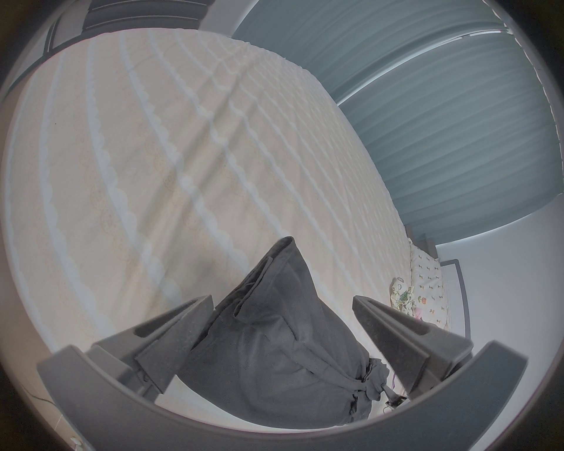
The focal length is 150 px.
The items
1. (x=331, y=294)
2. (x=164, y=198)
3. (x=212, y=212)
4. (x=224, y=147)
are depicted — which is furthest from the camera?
(x=331, y=294)

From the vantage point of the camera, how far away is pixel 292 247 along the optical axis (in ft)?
0.654

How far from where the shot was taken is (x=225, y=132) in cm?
20.3

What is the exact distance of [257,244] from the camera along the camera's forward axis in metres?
0.194

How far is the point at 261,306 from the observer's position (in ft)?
0.485

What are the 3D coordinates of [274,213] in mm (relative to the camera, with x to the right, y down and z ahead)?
(-11, -18, 226)

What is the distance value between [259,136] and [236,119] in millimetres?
52

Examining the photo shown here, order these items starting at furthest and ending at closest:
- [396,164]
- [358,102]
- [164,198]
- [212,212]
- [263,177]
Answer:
[396,164] > [358,102] > [263,177] > [212,212] > [164,198]

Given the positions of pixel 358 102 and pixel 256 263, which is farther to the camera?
pixel 358 102

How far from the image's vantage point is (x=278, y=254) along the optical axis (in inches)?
7.35

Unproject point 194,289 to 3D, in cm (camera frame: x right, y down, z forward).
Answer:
(-8.6, 6.3, 13.3)

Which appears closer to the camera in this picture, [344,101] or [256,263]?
[256,263]

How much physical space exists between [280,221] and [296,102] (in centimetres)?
43.2

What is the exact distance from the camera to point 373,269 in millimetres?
422

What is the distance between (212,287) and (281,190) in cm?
17.6

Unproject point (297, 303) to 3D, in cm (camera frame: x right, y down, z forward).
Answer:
(2.1, 10.3, 19.0)

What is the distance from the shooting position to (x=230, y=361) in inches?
4.64

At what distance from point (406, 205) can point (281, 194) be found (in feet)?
5.448

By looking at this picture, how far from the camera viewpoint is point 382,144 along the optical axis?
1.108m

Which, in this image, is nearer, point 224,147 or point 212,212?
point 212,212

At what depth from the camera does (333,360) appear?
0.198 m

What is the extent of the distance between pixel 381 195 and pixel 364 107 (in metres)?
0.872

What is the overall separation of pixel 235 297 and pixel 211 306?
0.218 feet
